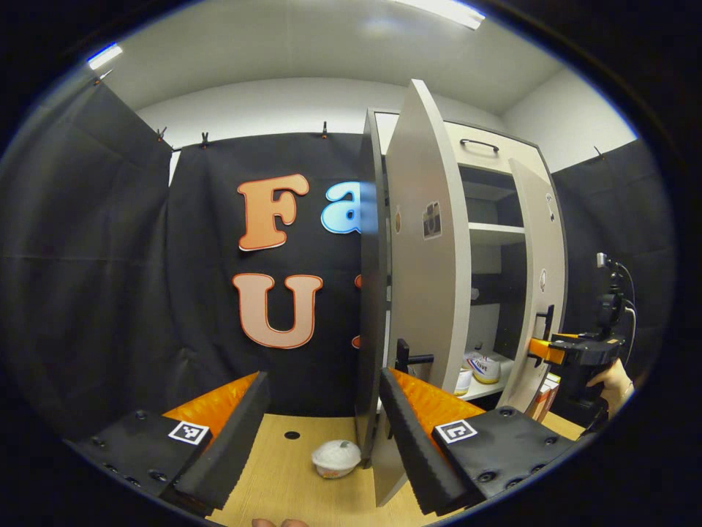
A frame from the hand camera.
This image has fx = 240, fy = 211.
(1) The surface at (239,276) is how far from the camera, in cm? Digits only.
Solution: 73.8
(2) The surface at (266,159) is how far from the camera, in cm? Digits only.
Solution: 82.5
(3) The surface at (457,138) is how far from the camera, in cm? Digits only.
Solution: 45.4
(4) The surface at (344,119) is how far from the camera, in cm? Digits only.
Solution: 107.6
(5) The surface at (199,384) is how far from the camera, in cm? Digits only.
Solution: 63.1
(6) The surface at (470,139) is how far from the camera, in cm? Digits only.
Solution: 45.9
